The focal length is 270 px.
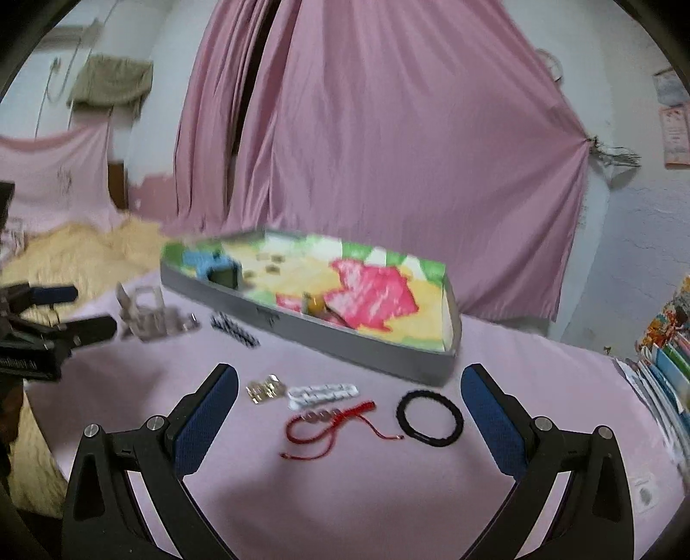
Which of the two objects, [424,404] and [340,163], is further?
[340,163]

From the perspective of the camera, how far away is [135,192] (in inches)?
66.17

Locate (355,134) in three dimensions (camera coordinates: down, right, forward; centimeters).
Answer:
(-63.4, 3.8, 94.4)

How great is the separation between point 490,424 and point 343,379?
0.145 meters

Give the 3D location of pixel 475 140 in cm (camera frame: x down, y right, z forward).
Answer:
(-60.0, 51.0, 84.1)

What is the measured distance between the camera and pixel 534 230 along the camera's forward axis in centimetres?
85.4

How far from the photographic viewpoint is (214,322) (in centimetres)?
23.7

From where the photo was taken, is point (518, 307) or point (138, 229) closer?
point (518, 307)

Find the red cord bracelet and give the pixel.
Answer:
(330, 424)

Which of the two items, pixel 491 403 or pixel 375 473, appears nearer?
pixel 491 403

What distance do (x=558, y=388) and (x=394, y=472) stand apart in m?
0.229

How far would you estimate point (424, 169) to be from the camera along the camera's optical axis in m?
0.936

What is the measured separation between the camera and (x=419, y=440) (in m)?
0.159

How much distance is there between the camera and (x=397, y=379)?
217 millimetres

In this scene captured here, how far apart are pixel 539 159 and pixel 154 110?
2599 millimetres

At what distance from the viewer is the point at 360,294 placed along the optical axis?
0.355 metres

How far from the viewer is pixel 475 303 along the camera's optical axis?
1000mm

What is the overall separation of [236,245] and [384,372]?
0.331 meters
